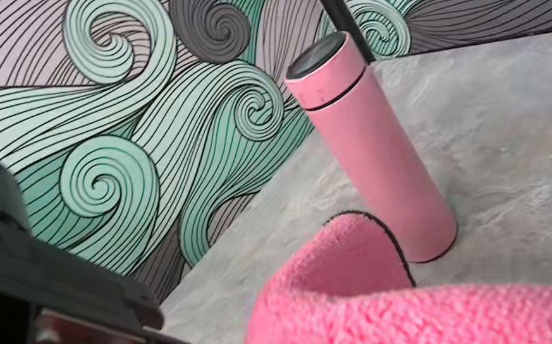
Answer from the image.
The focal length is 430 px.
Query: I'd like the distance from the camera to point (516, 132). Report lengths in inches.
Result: That's 19.0 in.
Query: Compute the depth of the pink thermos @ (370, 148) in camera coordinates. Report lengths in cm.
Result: Close to 36.6 cm.
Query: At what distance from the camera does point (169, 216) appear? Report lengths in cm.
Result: I'd estimate 75.8 cm.
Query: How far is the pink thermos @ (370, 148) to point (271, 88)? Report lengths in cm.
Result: Close to 49.7 cm.
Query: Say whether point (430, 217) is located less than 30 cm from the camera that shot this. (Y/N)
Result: N
